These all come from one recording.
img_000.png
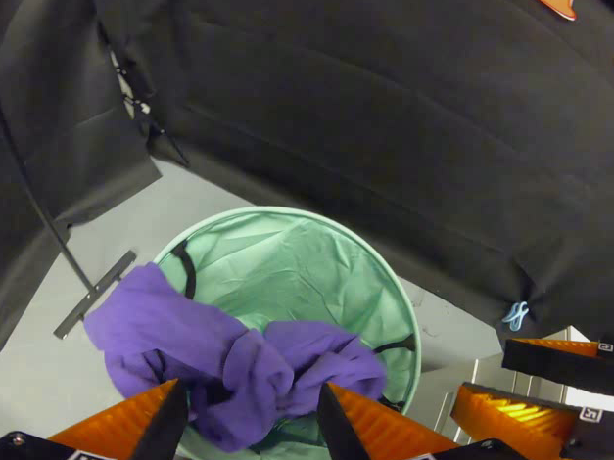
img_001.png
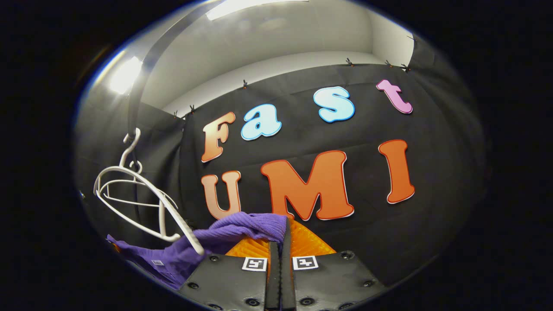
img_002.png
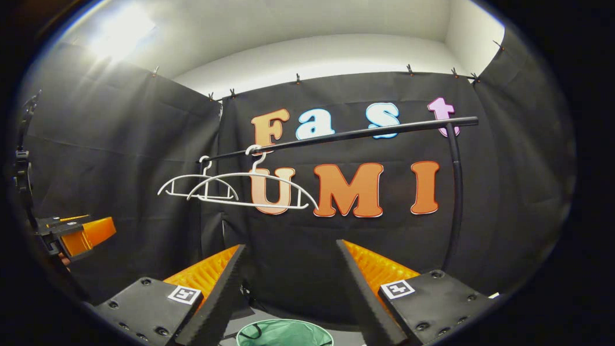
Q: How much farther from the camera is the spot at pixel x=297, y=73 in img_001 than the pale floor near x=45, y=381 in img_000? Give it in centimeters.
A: 29.3 cm.
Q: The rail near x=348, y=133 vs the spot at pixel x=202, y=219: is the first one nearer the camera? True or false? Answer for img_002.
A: True.
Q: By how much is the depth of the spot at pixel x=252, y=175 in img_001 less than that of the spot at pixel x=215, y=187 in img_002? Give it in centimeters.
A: 63.4 cm.
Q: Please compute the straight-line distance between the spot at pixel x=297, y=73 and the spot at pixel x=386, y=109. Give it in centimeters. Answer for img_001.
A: 63.1 cm.
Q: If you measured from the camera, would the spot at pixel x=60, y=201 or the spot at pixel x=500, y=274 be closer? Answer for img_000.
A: The spot at pixel x=60, y=201.
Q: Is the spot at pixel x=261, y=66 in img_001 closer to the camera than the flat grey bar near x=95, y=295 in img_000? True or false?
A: False.
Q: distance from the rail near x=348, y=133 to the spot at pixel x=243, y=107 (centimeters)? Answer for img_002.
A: 126.8 cm.
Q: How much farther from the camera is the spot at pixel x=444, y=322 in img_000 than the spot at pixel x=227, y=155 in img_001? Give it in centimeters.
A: 27.1 cm.
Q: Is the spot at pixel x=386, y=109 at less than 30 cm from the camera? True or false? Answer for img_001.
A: False.
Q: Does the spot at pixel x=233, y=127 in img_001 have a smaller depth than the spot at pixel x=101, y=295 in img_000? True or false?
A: False.
